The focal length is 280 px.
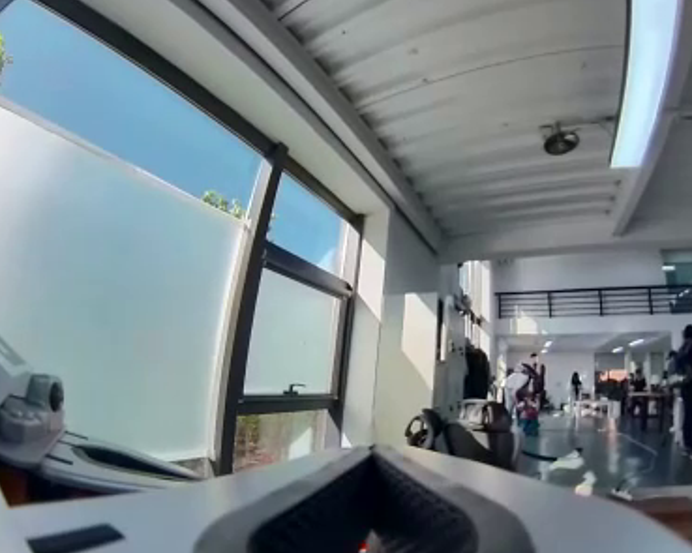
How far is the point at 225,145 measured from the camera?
4.590 ft

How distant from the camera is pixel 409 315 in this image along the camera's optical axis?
1.780 m

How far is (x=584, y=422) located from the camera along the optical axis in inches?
120.80

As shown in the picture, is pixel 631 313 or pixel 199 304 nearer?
pixel 199 304

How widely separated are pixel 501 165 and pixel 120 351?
2.439 m

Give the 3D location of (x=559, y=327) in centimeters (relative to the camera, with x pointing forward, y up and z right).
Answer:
(327.0, -67.1, 299.7)

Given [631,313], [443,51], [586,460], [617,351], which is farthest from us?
[617,351]

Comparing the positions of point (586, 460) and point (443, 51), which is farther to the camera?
point (586, 460)

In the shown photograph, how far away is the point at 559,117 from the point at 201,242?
207.3cm

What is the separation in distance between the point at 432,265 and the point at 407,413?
1658 mm

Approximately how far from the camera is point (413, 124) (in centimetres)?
164.6

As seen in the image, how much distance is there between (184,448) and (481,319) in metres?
3.652

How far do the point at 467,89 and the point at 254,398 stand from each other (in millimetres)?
2004

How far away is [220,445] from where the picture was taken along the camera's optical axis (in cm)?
114.4

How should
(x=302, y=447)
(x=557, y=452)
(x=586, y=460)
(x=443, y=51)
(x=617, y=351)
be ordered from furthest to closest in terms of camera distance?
(x=617, y=351), (x=557, y=452), (x=586, y=460), (x=302, y=447), (x=443, y=51)

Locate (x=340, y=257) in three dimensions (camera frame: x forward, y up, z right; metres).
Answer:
(2.130, 0.141, -0.043)

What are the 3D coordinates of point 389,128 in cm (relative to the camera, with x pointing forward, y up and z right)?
(171.5, 96.0, 26.0)

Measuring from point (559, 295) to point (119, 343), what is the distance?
15.272ft

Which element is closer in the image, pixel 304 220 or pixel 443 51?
pixel 443 51

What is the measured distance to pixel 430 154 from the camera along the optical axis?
186.1 cm

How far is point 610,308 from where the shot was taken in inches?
114.16

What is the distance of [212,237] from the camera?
1.333 metres

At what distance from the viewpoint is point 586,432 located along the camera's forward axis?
287.5 cm
